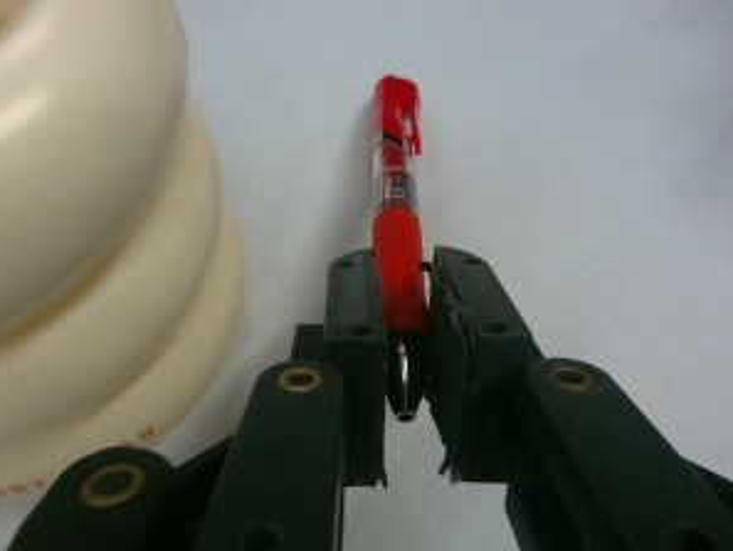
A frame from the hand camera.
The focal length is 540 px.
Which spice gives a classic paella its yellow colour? Saffron
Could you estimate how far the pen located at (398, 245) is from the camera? 11.1 cm
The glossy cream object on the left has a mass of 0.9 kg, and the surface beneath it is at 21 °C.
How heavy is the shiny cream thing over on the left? The glossy cream object has a mass of 0.9 kg.
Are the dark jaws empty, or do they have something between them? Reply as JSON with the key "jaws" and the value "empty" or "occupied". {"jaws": "occupied"}
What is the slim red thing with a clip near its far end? A pen
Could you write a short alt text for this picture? A dark robotic gripper closes around a red pen on a pale surface, beside a glossy cream object with rounded tiers.
